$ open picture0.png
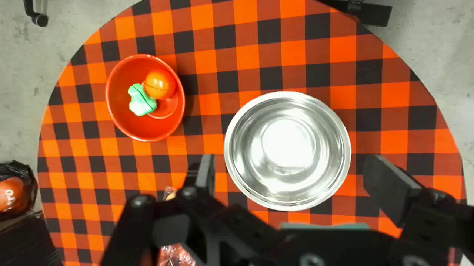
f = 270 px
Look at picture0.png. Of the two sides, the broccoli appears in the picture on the left.
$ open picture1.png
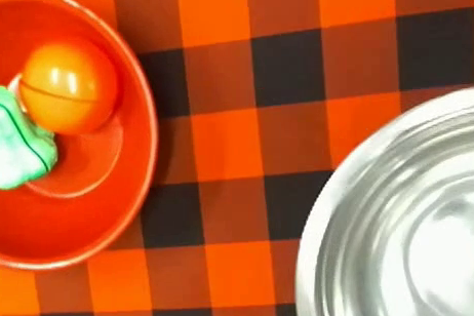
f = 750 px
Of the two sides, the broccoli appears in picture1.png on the left.
